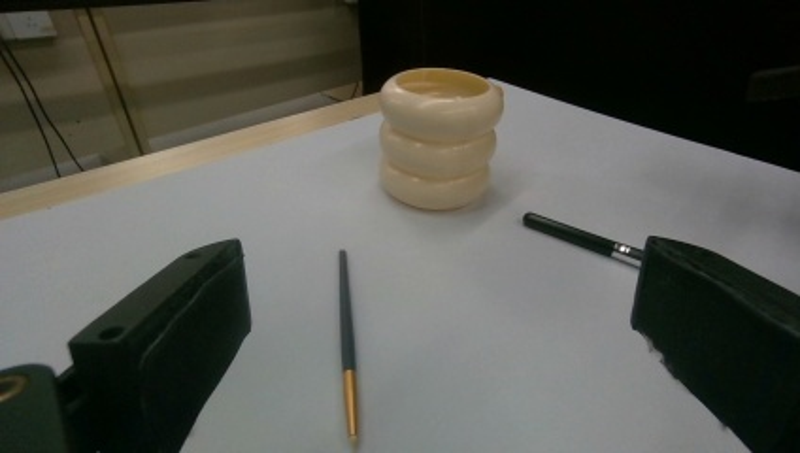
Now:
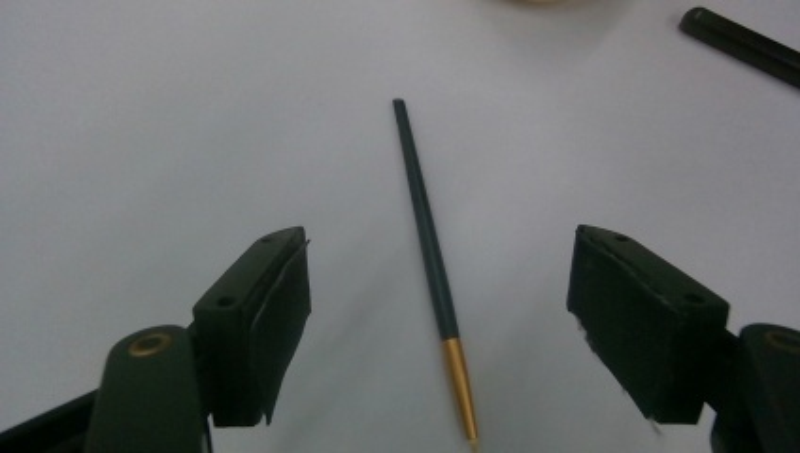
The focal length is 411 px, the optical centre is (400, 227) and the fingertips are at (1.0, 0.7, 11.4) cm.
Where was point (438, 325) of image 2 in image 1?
[342, 363]
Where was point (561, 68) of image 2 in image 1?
[448, 241]
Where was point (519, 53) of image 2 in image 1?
[423, 233]
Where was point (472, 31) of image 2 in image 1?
[395, 222]
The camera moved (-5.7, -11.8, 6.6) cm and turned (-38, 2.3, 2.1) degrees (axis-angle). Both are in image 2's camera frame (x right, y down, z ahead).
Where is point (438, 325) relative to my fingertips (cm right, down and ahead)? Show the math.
Match in image 1: (342, 363)
Lens distortion: small
Without the rotation = (342, 363) rotated by (38, -2.3, -2.1) degrees = (324, 82)
Shift in y = 82 - 325 = -243 px
Pixels from centre = 82 - 227 = -145 px
Depth = (focal length × move down - pixels from centre × move ahead) / shift = (411 × (-11.8) - (-145) × 6.6) / (-243) = (-4849.8 - (-957)) / (-243) = -3892.8 / (-243) = 16.0 cm
Right of the camera = (x - centre x) × depth / focal length = (438 - 400) × 16.0 / 411 = 1.5 cm
Down from the camera = (y - centre y) × depth / focal length = (325 - 227) × 16.0 / 411 = 3.8 cm
Offset = (right, down, depth) - fingertips = (1.5, 3.8, 16.0) - (1.0, 0.7, 11.4) = (0.5, 3.1, 4.6) cm
Would closing now pinch that exact spot? no
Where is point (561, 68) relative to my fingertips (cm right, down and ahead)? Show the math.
Match in image 1: (448, 241)
Lens distortion: small
Without the rotation = (448, 241) rotated by (38, -2.3, -2.1) degrees = (435, -74)
Shift in y = -74 - 68 = -142 px
Pixels from centre = -74 - 227 = -301 px
Depth = (focal length × move down - pixels from centre × move ahead) / shift = (411 × (-11.8) - (-301) × 6.6) / (-142) = (-4849.8 - (-1986.6)) / (-142) = -2863.2 / (-142) = 20.2 cm
Right of the camera = (x - centre x) × depth / focal length = (561 - 400) × 20.2 / 411 = 7.9 cm
Down from the camera = (y - centre y) × depth / focal length = (68 - 227) × 20.2 / 411 = -7.8 cm
Offset = (right, down, depth) - fingertips = (7.9, -7.8, 20.2) - (1.0, 0.7, 11.4) = (6.9, -8.5, 8.8) cm
Would closing now pinch that exact spot? no
